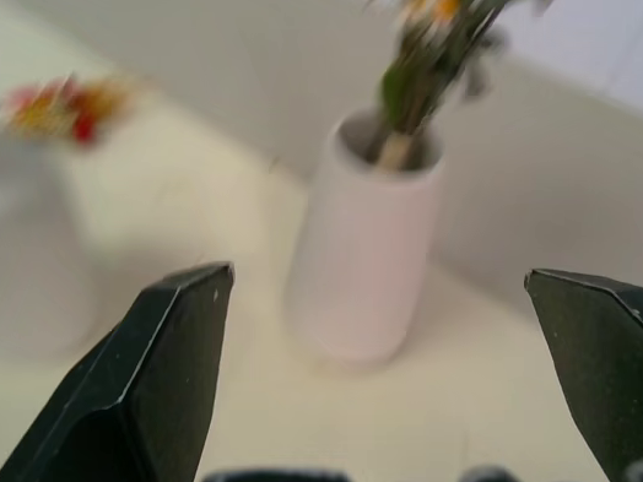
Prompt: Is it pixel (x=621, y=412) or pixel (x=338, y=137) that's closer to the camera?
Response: pixel (x=621, y=412)

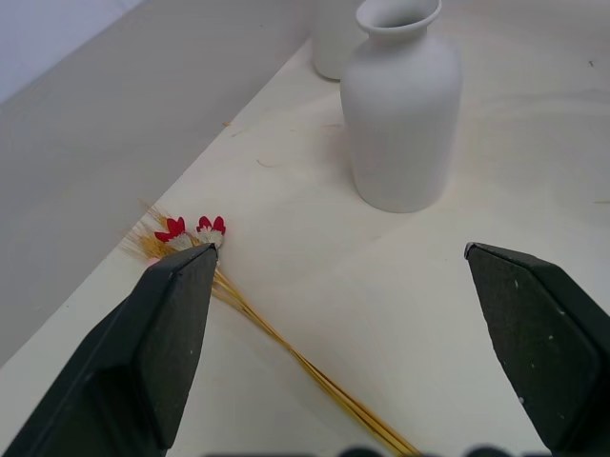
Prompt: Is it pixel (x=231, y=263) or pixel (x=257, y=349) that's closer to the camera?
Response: pixel (x=257, y=349)

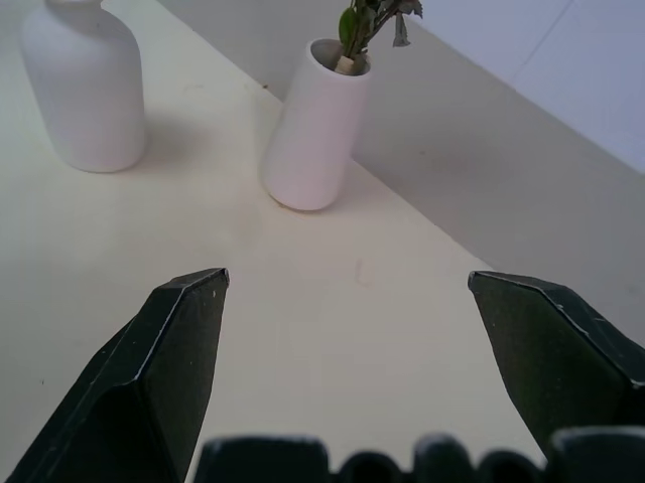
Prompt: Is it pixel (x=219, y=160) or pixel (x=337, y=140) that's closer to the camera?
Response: pixel (x=337, y=140)

